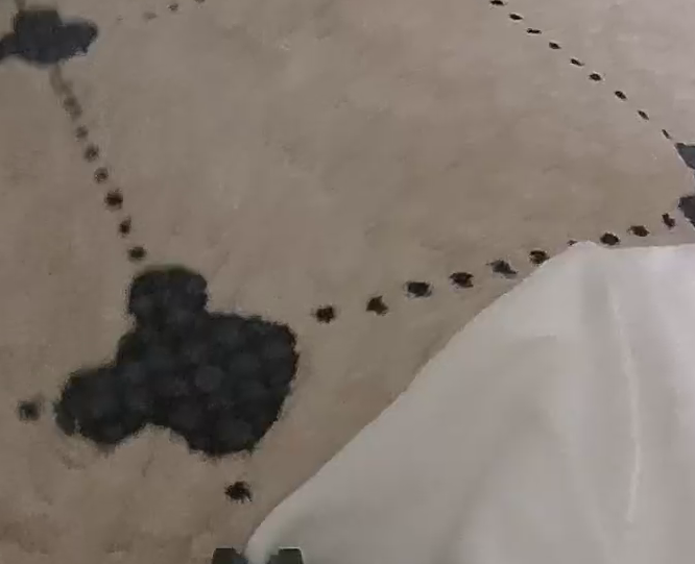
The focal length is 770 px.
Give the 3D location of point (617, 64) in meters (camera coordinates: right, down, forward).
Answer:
(0.117, -0.096, 0.315)

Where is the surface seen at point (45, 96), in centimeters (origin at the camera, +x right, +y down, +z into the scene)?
(-14.4, -9.4, 35.4)

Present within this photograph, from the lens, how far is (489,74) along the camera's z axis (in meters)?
0.314

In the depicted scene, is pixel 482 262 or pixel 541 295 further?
pixel 482 262

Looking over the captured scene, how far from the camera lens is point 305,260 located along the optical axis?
24.7 cm

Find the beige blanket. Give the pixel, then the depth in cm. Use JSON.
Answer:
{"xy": [317, 111], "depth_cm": 30.7}

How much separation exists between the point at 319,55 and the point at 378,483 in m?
0.239

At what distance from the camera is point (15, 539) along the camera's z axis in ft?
0.615

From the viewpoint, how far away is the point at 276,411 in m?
0.207

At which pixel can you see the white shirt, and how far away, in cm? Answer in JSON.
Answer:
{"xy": [685, 472], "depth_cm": 14.6}

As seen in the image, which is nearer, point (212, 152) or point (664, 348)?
point (664, 348)

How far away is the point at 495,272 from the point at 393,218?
41mm

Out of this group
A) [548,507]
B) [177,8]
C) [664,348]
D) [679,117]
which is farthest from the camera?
[177,8]

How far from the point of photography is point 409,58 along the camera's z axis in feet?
1.079

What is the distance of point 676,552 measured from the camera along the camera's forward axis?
0.449ft

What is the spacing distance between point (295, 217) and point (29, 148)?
0.460ft

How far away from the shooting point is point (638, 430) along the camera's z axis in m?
0.154

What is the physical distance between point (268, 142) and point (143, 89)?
8.5 cm

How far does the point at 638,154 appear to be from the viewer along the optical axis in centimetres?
27.0
